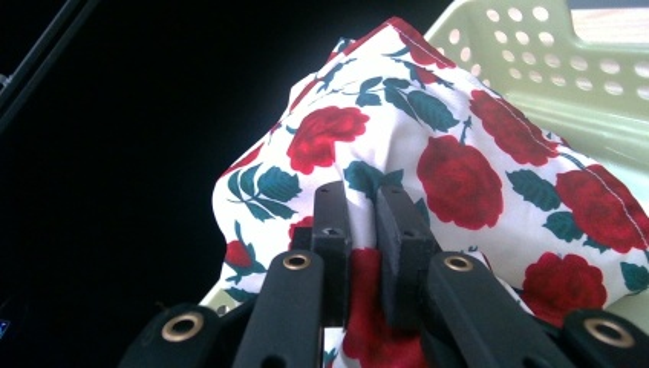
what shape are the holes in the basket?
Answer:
round or oval
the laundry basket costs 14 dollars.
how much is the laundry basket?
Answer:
it costs 14 dollars.
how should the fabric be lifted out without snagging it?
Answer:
grip a fold gently and lift it slowly, keeping it clear of the basket's edge.
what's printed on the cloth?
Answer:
it has red roses with dark green leaves on a white background.
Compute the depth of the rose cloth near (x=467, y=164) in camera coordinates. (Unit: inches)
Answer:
4.8 in
